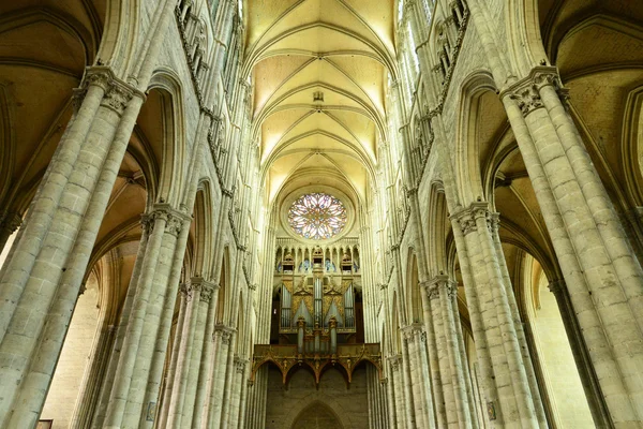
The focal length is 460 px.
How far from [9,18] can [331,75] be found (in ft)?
54.8

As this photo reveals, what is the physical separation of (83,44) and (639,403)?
11376 millimetres

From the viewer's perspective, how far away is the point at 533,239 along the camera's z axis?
653 inches

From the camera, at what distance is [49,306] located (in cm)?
552

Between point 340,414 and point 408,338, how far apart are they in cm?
1079

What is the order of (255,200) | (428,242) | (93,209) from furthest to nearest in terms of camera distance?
1. (255,200)
2. (428,242)
3. (93,209)

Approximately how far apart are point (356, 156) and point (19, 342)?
82.2 feet

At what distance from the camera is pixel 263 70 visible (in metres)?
23.8

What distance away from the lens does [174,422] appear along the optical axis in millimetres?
10688

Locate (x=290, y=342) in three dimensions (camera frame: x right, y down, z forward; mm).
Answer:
(-1811, 7592, 27312)

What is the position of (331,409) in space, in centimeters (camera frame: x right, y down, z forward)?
(56, 1079, 2556)

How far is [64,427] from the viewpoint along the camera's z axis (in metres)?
18.1

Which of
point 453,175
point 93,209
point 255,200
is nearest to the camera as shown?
point 93,209

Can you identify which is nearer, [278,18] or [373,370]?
[278,18]

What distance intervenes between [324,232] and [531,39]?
2487 cm

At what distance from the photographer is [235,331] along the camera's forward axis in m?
17.5

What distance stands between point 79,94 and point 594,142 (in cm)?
1302

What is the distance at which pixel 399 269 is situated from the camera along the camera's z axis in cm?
1883

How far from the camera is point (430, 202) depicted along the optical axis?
1386 centimetres

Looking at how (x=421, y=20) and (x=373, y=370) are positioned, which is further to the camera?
(x=373, y=370)

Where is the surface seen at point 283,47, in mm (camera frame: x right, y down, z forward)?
(-1874, -8207, 22688)

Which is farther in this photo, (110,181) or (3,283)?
(110,181)

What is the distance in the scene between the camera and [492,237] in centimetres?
999
